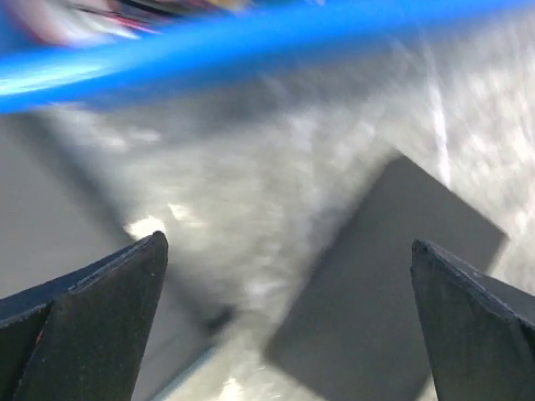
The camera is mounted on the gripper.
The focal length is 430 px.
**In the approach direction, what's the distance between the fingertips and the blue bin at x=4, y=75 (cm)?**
4.6 cm

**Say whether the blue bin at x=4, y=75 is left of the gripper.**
Yes

